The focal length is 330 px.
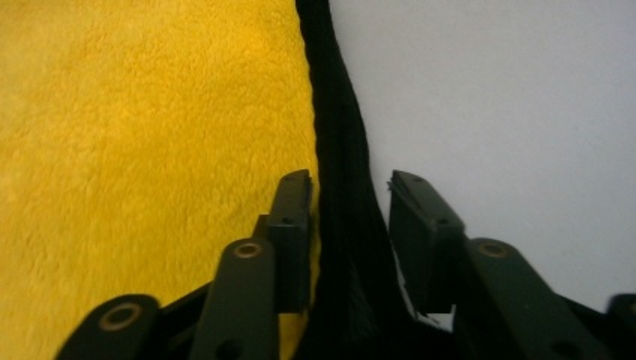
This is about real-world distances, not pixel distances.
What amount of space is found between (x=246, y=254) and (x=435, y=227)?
41mm

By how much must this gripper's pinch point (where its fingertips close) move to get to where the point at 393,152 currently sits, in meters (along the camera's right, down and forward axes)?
(0.018, -0.017, 0.011)

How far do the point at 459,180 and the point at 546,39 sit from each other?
8.4 cm

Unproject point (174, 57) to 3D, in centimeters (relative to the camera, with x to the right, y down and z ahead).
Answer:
(-4.9, -4.2, 11.0)

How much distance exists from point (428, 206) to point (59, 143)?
10.5cm

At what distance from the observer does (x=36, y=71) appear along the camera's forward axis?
0.354 feet

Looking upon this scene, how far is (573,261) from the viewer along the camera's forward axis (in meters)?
0.106

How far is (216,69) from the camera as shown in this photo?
0.106 metres

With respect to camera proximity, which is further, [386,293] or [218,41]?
[218,41]

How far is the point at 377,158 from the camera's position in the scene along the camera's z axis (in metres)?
0.123

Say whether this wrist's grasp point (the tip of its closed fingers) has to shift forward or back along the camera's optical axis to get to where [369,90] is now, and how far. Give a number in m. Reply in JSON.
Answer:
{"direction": "forward", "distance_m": 0.023}

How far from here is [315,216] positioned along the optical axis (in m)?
0.088

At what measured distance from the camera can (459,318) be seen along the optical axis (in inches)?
2.73

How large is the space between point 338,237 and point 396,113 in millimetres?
67

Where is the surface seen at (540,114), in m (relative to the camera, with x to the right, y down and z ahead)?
(0.089, -0.026, 0.128)

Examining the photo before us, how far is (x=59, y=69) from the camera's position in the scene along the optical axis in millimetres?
108

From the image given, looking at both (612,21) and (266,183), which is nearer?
(266,183)

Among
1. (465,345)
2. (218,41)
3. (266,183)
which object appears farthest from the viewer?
(218,41)

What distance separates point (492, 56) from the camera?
140 mm

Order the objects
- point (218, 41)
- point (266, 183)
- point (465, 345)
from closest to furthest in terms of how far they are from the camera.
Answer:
point (465, 345) < point (266, 183) < point (218, 41)

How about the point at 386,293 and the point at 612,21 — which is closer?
the point at 386,293

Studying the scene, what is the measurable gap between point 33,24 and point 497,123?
0.181 meters

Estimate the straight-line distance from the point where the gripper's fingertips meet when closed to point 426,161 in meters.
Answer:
0.034

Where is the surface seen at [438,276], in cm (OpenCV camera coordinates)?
(2.7, 2.2, 7.3)

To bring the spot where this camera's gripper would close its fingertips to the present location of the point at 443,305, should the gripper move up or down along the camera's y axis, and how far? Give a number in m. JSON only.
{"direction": "down", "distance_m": 0.022}

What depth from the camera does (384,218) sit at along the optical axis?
9.5cm

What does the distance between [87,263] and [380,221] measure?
78 mm
